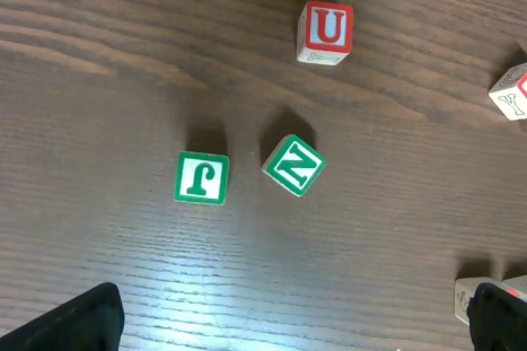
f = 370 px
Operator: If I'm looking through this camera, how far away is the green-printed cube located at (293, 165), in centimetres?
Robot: It's roughly 22.9 cm from the lens.
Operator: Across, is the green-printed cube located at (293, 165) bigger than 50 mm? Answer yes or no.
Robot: No
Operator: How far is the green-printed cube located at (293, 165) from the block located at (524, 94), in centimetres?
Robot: ~17.0 cm
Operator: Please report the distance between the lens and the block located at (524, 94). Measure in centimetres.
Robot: Estimated at 25.4 cm.
